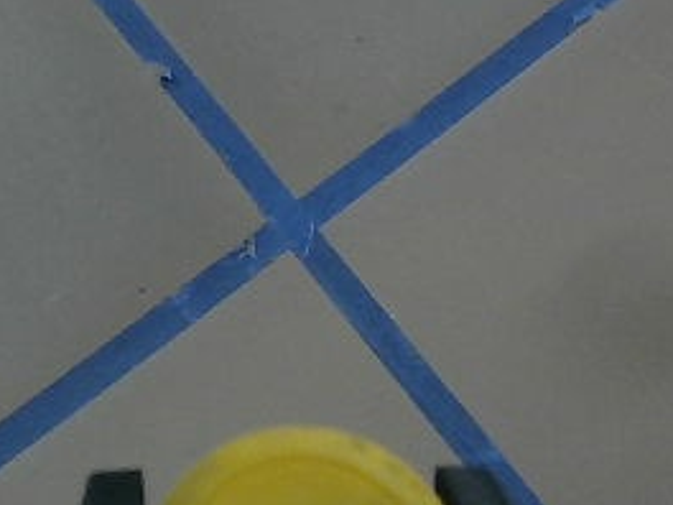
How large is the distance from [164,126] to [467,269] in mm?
96

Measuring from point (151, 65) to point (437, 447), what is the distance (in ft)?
0.441

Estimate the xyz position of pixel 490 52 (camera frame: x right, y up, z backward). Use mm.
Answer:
(46, 60, -361)

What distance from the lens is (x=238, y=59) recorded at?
34.9 cm

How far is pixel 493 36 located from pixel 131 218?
12.3 cm

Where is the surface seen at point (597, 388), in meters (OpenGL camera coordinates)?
(0.071, -0.037, -0.341)

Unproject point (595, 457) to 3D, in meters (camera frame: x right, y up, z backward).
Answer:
(0.068, -0.054, -0.336)

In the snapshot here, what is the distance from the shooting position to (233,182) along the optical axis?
13.36 inches

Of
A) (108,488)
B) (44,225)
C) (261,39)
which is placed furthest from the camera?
(261,39)

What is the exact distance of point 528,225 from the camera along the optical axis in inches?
13.76

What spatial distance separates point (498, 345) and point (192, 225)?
0.091 metres

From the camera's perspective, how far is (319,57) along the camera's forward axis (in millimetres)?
353

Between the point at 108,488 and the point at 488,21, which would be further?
the point at 488,21

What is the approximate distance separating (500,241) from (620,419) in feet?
0.187

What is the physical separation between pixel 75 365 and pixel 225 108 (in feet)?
0.281

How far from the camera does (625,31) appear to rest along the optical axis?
0.369m

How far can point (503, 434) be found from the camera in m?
0.334

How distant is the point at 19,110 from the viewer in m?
0.335

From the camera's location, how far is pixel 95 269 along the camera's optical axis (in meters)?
0.328

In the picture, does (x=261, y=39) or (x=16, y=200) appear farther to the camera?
(x=261, y=39)

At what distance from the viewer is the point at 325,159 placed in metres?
0.345

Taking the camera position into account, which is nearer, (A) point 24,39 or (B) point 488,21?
(A) point 24,39

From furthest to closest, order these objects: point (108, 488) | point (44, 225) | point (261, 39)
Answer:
point (261, 39) → point (44, 225) → point (108, 488)
